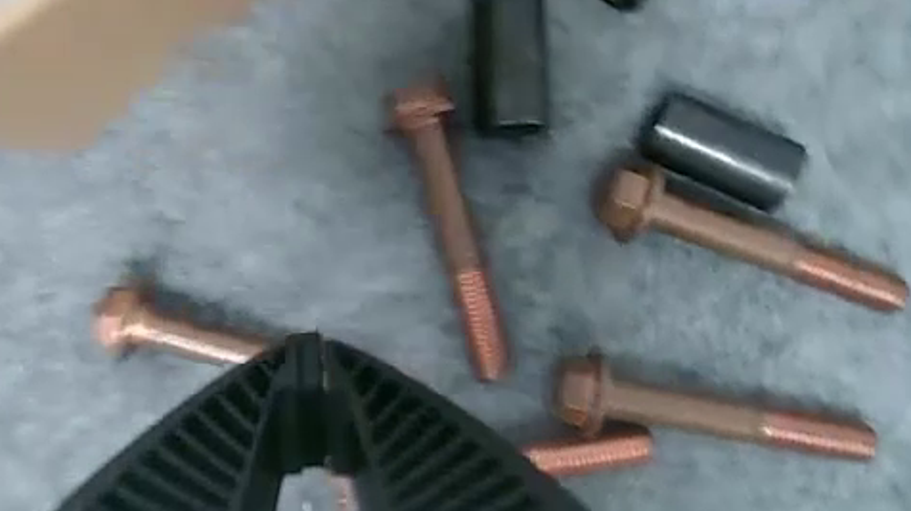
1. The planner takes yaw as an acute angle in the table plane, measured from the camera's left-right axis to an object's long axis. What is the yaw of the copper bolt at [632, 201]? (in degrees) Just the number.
15
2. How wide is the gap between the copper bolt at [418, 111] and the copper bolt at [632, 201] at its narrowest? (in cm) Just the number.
2.8
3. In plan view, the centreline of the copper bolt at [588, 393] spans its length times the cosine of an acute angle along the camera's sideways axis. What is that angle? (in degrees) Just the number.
14
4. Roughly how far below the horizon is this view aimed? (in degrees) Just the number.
87
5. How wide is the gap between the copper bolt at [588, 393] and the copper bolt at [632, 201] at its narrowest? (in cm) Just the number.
2.6
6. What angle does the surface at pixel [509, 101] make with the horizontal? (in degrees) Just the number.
15
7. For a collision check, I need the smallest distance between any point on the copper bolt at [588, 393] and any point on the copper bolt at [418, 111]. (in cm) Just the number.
1.2
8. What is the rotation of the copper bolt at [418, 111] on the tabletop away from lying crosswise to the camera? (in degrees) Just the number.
77
